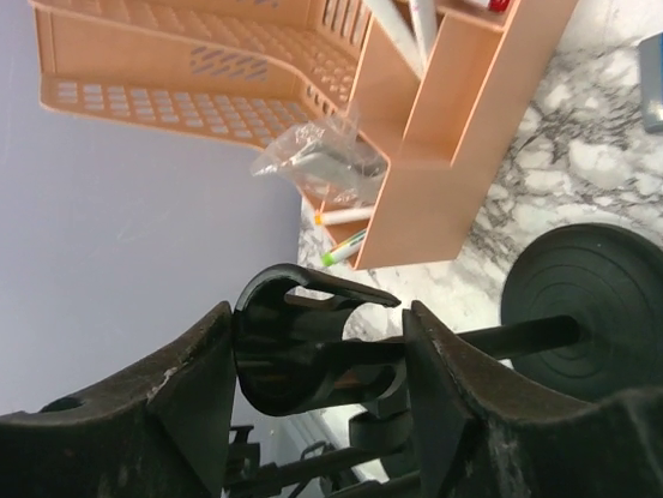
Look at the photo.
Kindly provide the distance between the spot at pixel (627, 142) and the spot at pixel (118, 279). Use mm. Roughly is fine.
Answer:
559 mm
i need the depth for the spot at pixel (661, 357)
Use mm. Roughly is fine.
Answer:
209 mm
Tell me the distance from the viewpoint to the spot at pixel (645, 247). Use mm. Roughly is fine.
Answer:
222 mm
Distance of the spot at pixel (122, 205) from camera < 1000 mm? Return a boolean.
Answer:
True
